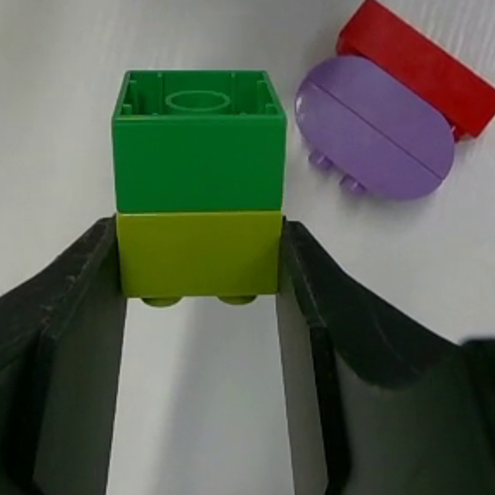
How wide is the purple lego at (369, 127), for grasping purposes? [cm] 3.8
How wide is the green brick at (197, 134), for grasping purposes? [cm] 3.1
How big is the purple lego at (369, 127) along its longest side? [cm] 6.2
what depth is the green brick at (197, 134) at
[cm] 12.0
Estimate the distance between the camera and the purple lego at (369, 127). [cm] 24.6
